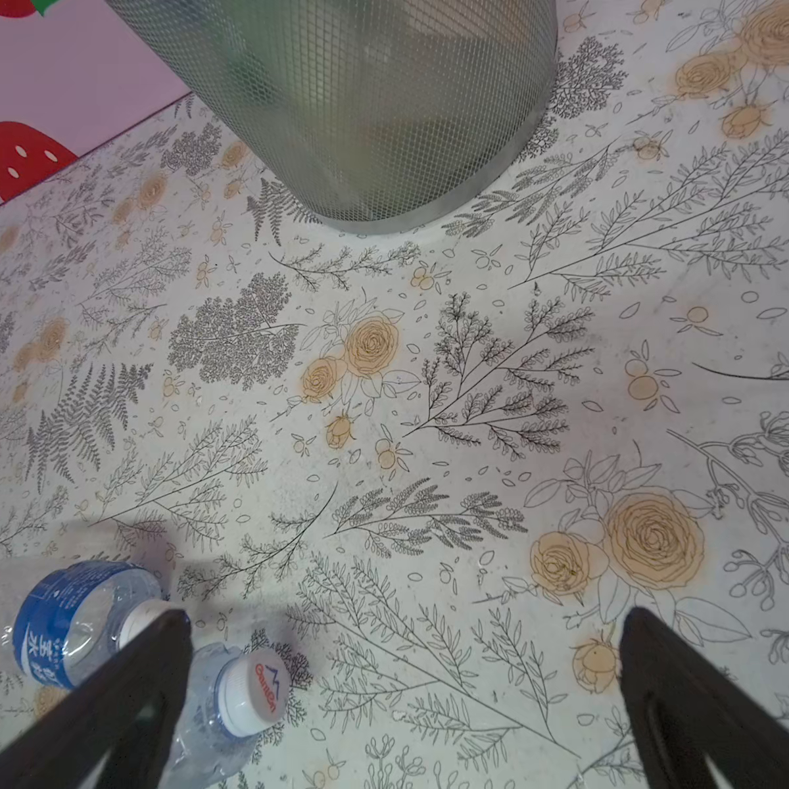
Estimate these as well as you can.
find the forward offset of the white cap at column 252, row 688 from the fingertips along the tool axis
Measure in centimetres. Moving straight along its axis, the tool tip reaches the level of the white cap at column 252, row 688 after 6.4 cm.
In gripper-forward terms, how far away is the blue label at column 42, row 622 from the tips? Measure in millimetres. The gripper's remaining advance to be level with the blue label at column 42, row 622 is 98 mm.
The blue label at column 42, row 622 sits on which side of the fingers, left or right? With the gripper as reference, the blue label at column 42, row 622 sits to the left.
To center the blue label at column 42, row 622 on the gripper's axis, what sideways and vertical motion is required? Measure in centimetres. The alignment correction needed for the blue label at column 42, row 622 in the gripper's frame is 20.0 cm left and 12.8 cm down.
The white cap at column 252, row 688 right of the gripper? no
